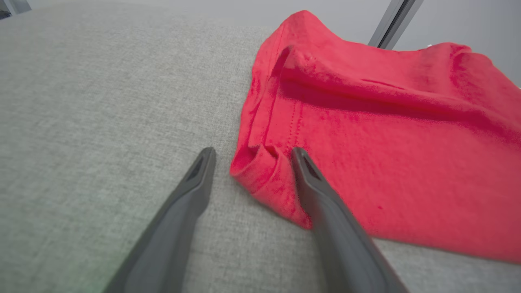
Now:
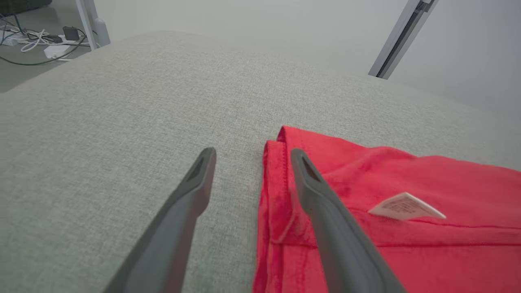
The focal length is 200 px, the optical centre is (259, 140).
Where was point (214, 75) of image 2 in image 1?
[108, 78]
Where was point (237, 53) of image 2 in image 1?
[174, 26]
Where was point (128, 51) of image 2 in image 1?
out of view
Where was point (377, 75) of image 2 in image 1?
[378, 44]
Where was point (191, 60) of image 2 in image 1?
[76, 47]
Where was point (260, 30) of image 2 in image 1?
out of view
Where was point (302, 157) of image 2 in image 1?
on the gripper
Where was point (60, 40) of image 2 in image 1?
out of view
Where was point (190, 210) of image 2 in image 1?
on the gripper
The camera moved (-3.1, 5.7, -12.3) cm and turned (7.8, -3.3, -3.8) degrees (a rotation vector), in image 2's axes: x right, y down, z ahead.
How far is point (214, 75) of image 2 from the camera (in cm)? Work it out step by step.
Same point in image 1: (108, 78)
Lens distortion: small
Corrected for the turn = (108, 78) rotated by (-7.8, 3.3, 3.8) degrees = (133, 100)
Shift in x = 133 − 214 = -81 px
Pixels from centre = 133 − 259 = -126 px
Depth = (focal length × move right − pixels from centre × move ahead) / shift = (200 × (-3.1) − (-126) × (-12.3)) / (-81) = (-620 − 1549.8) / (-81) = -2169.8 / (-81) = 26.8 cm
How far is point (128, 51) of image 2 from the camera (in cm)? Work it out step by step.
Same point in image 1: out of view, so can't triangulate
Depth ≈ 29.0 cm
